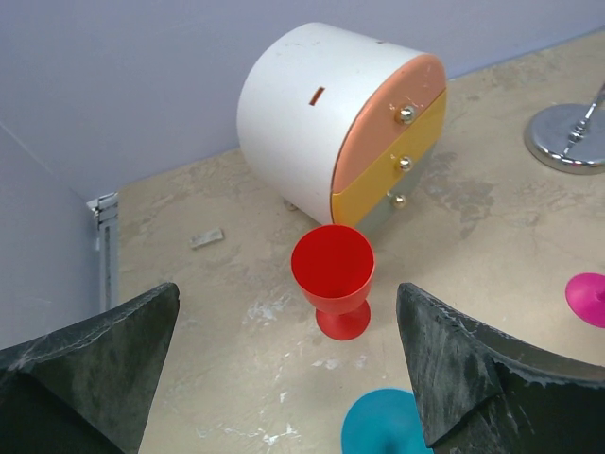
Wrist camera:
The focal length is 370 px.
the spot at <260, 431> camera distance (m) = 0.443
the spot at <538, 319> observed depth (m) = 0.465
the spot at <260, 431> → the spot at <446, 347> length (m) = 0.416
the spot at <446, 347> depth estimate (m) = 0.098
